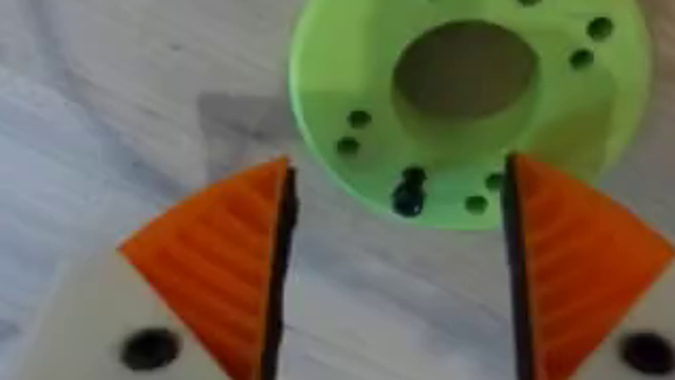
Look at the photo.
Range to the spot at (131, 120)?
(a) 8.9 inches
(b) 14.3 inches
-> a
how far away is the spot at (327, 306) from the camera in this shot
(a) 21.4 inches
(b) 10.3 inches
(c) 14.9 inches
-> b
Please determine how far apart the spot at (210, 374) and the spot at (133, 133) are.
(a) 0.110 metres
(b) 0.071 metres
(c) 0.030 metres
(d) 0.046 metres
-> a
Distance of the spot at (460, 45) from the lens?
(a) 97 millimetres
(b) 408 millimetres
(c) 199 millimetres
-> c
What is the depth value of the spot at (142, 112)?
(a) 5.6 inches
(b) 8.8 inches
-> b
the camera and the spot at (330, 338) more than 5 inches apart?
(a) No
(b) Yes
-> b
